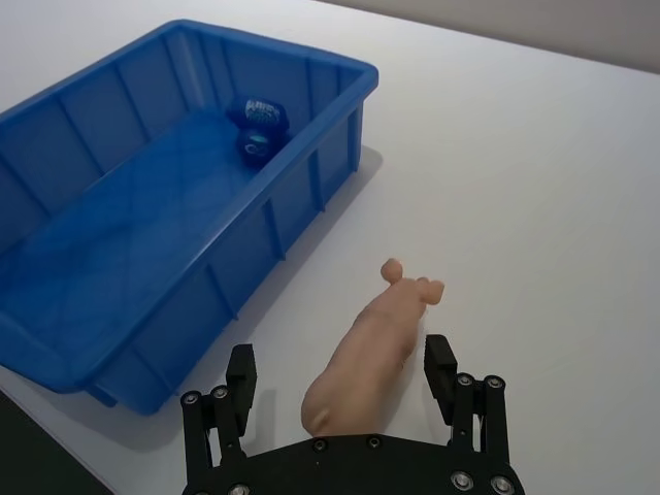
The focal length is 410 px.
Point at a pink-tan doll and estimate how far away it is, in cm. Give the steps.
Pixel: (375, 328)
Opposite edges: (342, 341), (403, 372)
Size in pixels = √((403 - 342)² + (372 - 341)²) = 68 px
Real size ≈ 2.9 cm
Distance from the camera = focal length × real size / size in pixels = 410 × 2.9 / 68 = 17.5 cm
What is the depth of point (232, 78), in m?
0.317
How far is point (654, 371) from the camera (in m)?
0.202
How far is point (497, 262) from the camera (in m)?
0.247
